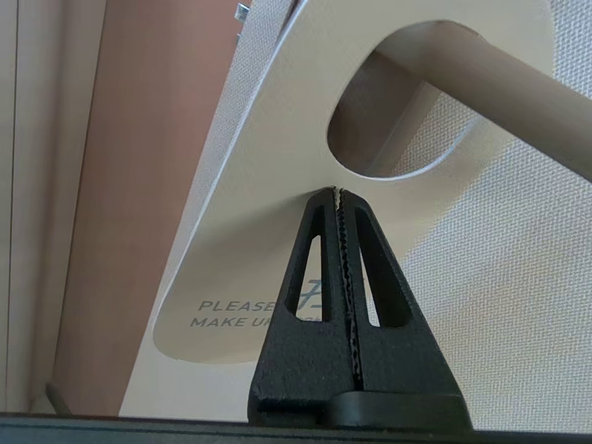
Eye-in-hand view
1. depth from camera for the point at (480, 390)
Use centimetres. No need to be exact.
About 18 centimeters.
2. From the camera's point of view, is the point at (177, 403) or the point at (570, 382) farther away?
The point at (177, 403).
3. Which one is less deep in the scene, the point at (82, 253) or the point at (464, 240)?
The point at (464, 240).
4. Can you see whether the point at (37, 322) or the point at (81, 27) is farther from the camera?
The point at (37, 322).
